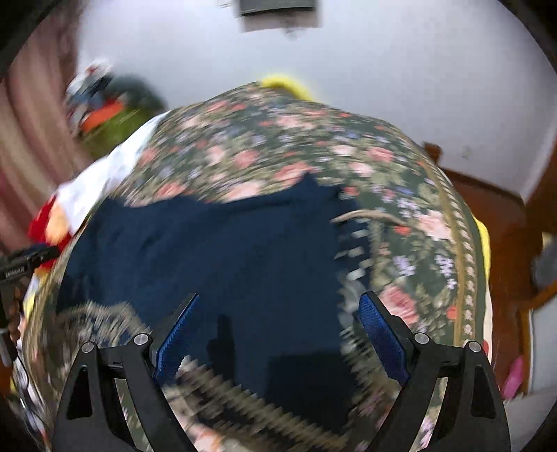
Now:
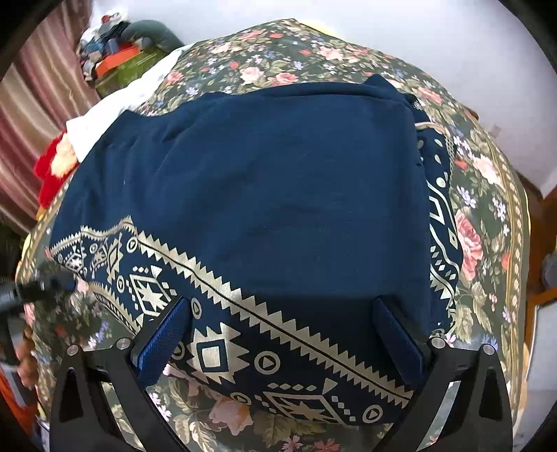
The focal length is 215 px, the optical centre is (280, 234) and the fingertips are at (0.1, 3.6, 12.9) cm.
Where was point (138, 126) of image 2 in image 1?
[123, 215]
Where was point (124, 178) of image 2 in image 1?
[115, 265]
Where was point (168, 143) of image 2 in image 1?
[148, 246]
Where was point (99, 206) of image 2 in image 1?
[96, 285]
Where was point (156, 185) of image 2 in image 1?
[142, 280]
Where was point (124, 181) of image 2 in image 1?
[116, 267]
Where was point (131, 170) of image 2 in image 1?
[121, 259]
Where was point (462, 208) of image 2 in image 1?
[394, 280]
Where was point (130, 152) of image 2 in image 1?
[118, 242]
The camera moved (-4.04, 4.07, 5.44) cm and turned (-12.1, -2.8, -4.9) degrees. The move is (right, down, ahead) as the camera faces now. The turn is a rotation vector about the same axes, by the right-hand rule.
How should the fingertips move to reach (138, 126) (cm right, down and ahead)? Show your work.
Match in image 1: (123, 215)
Lens distortion: too large to triangulate
Depth: about 20.5 cm
Right of the camera: about -18.4 cm
Down from the camera: about -14.0 cm
From the fingertips = (right, down, depth) - fingertips = (-18.4, -14.0, 20.5) - (0.1, 3.6, 12.9) = (-18.5, -17.6, 7.6) cm
Between the fingers? no
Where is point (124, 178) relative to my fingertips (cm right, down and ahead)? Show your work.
Match in image 1: (115, 265)
Lens distortion: too large to triangulate
Depth: about 16.7 cm
Right of the camera: about -15.6 cm
Down from the camera: about -5.6 cm
From the fingertips = (right, down, depth) - fingertips = (-15.6, -5.6, 16.7) - (0.1, 3.6, 12.9) = (-15.7, -9.2, 3.8) cm
Between the fingers? no
